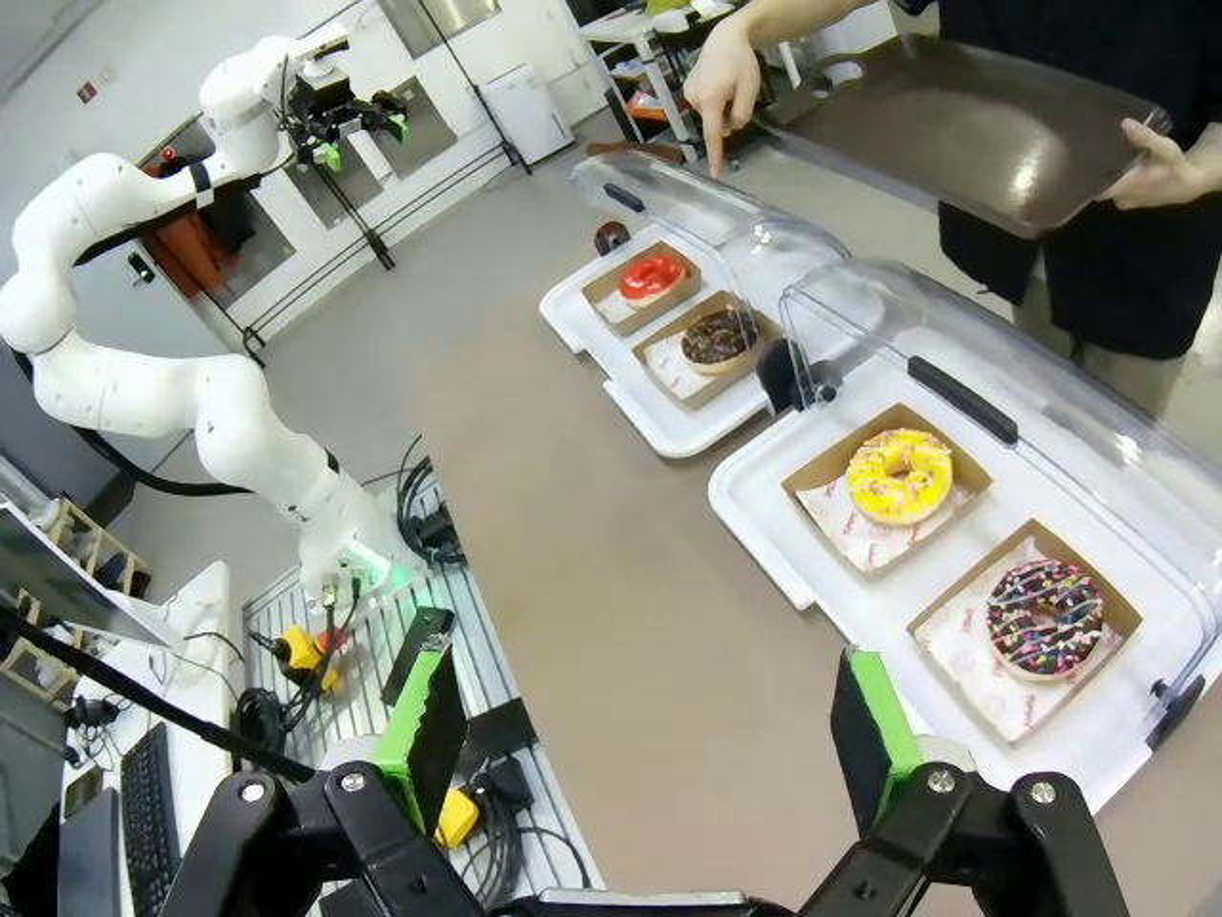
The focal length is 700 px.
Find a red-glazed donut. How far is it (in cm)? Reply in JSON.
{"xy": [655, 272], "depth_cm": 92.3}
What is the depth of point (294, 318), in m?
4.00
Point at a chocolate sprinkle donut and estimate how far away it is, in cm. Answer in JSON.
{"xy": [718, 335], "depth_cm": 79.6}
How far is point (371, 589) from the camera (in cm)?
100.8
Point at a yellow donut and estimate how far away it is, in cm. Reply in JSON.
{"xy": [902, 476], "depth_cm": 57.0}
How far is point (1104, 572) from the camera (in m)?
0.45
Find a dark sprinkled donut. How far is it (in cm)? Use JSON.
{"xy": [1045, 644], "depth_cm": 41.7}
